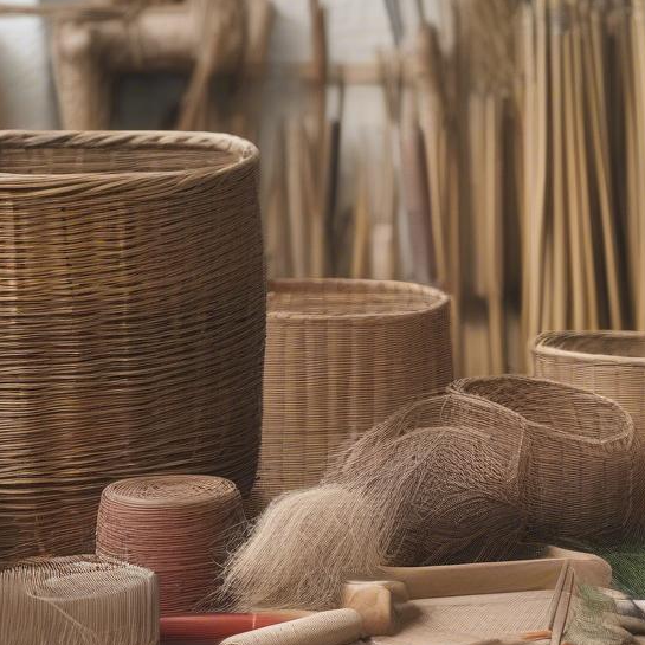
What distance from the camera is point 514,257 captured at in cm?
278

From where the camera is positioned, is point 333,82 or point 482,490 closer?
point 482,490

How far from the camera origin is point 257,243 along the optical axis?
1.28 metres

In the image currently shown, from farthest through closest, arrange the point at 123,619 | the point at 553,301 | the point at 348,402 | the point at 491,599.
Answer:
1. the point at 553,301
2. the point at 348,402
3. the point at 491,599
4. the point at 123,619

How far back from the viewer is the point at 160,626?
41.4 inches

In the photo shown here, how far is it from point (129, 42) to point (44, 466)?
158 cm

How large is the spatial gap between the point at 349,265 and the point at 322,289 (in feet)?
2.58

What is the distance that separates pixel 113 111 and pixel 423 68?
62 cm

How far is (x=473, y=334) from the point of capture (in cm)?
277

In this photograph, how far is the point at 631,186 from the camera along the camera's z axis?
2711mm

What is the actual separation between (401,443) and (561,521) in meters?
0.20

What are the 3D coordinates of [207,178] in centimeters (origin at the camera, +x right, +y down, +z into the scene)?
(-10, -12, 119)

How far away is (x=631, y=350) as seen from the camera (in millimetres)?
1817

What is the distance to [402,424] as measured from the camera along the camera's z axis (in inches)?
55.3

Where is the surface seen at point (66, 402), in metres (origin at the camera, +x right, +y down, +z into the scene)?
(-0.21, 0.07, 1.15)

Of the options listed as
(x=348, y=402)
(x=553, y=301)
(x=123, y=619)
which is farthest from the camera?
(x=553, y=301)

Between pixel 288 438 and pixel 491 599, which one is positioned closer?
pixel 491 599

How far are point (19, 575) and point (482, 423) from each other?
533 millimetres

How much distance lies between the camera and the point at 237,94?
8.90 feet

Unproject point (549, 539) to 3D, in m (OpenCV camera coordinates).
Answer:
(0.23, 0.22, 1.36)

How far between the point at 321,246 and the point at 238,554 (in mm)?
1638

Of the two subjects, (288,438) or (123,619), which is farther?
(288,438)

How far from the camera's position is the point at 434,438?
128cm
